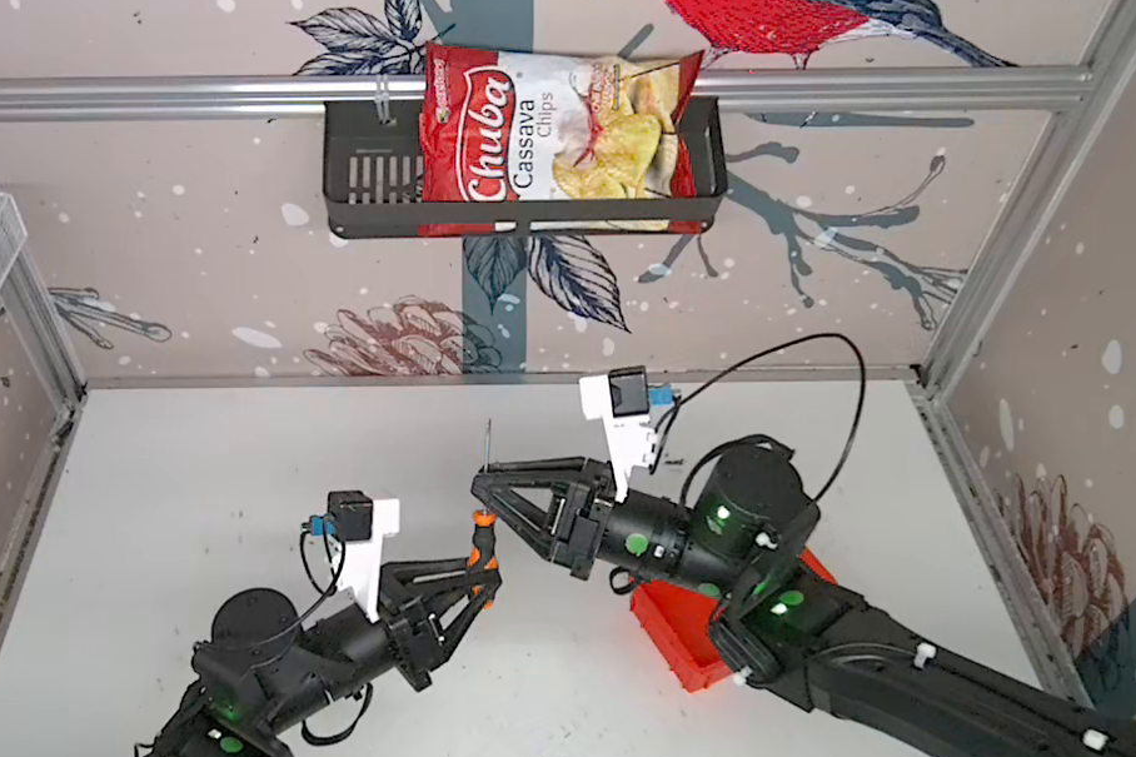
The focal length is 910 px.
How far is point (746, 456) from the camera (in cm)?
59.3
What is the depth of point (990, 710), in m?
0.507
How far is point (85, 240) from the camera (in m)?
1.109
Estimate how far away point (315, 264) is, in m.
1.142
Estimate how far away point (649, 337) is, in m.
1.229
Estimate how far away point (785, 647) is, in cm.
59.0
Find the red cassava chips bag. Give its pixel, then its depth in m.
(538, 128), 0.888 m
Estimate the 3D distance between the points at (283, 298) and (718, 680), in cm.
70.1
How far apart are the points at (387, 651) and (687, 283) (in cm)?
71.4
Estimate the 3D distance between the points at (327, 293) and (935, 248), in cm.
75.9
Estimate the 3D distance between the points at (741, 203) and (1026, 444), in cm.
45.6
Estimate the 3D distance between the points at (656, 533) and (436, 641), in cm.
18.0
